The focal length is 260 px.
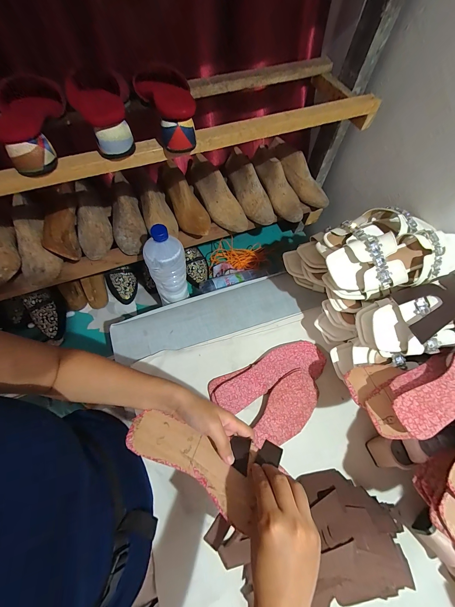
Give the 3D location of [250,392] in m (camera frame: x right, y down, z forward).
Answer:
(0.046, 0.176, 0.515)

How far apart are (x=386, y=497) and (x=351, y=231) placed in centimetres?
48.8

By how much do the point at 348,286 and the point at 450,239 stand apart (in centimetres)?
23.9

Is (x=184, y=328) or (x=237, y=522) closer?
(x=237, y=522)

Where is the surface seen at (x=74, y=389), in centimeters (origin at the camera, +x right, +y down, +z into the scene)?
(-21.0, 11.8, 35.6)

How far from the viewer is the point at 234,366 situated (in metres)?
0.549

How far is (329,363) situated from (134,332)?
43.1 cm

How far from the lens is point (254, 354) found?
56.4 cm

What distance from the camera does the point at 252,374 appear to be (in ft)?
1.744

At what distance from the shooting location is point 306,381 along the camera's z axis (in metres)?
0.521

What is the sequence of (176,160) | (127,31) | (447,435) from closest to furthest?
(447,435) < (127,31) < (176,160)

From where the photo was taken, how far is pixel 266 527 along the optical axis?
0.801 feet

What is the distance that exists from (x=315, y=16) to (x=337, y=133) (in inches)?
8.62

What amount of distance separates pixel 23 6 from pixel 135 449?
72.1cm

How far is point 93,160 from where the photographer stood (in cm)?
37.5

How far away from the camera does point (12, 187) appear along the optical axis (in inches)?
14.45

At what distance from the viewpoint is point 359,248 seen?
44.9 centimetres

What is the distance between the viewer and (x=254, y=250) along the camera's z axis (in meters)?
0.842

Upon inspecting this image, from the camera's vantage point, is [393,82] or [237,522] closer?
[237,522]

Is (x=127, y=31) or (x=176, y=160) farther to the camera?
(x=176, y=160)

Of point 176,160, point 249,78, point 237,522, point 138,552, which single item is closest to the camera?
point 237,522

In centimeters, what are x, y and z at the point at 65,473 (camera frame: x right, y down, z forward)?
(-17.0, 17.9, 27.3)

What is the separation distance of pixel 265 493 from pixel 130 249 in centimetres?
51.8
